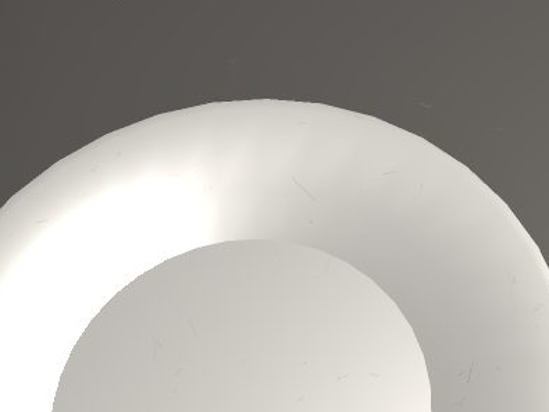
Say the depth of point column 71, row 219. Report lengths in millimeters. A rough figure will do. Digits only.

539

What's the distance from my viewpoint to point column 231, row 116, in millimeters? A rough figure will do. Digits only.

544

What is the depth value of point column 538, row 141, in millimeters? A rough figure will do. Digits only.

540

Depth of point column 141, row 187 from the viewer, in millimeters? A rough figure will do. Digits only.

541

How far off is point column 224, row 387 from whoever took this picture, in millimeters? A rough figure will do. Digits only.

515

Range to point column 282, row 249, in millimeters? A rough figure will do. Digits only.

532

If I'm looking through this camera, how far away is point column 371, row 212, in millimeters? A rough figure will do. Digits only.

527

